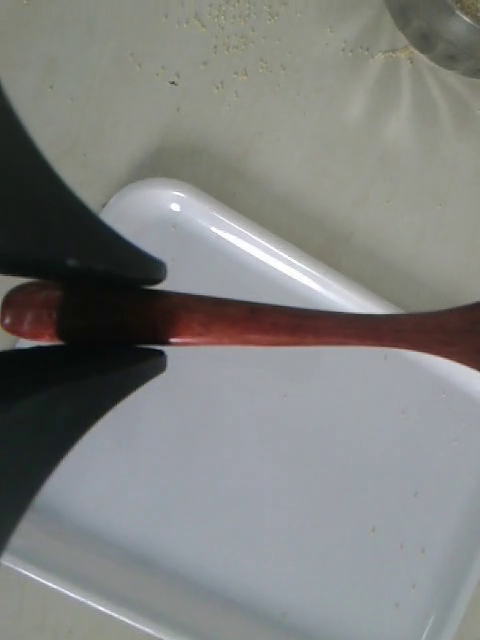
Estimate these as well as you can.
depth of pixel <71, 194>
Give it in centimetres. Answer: approximately 7.7 cm
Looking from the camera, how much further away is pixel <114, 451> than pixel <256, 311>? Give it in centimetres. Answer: approximately 13.9 cm
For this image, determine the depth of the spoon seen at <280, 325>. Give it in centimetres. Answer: approximately 10.9 cm
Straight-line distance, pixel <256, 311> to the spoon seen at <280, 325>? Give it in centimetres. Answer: approximately 0.6 cm
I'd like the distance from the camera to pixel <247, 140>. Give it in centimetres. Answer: approximately 27.4 cm
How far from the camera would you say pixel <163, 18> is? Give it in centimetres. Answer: approximately 26.9 cm
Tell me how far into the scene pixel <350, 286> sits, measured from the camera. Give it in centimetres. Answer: approximately 27.6 cm
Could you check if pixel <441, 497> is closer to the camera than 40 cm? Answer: yes
